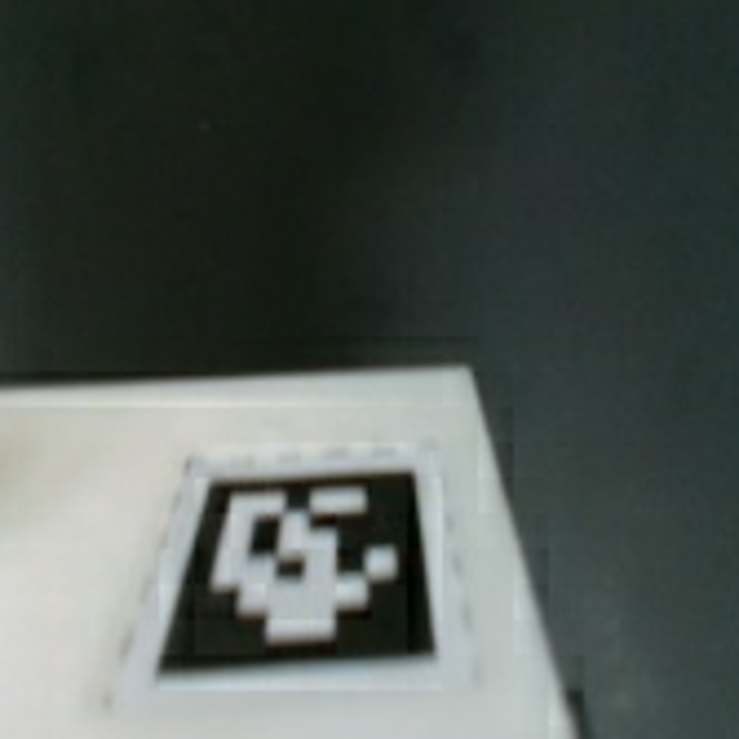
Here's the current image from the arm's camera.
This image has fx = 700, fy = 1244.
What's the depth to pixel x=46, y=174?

Depth: 12.8 cm.

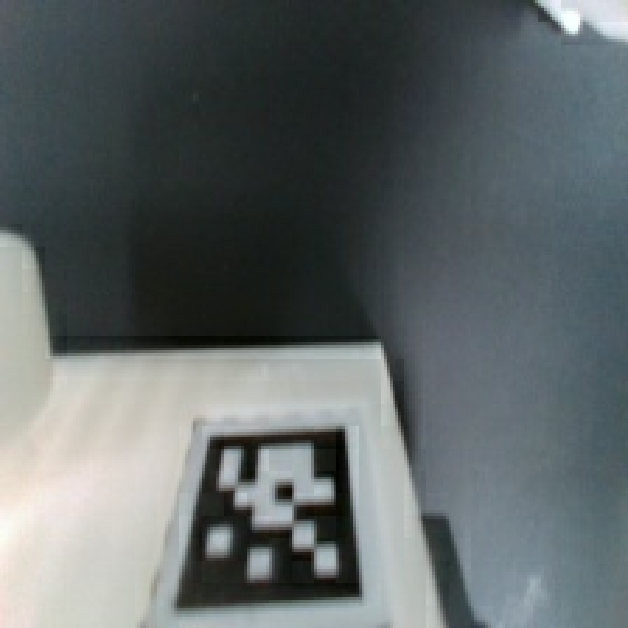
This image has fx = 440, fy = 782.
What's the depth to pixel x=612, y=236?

Depth: 7.7 cm.

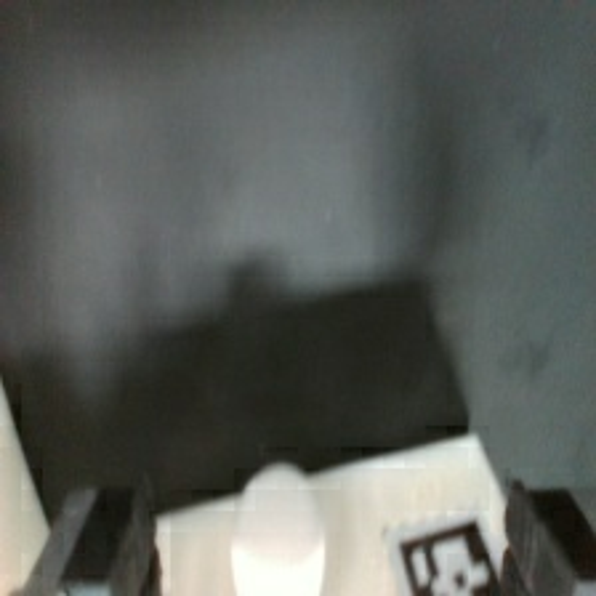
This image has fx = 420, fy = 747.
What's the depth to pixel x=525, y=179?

Depth: 9.7 cm.

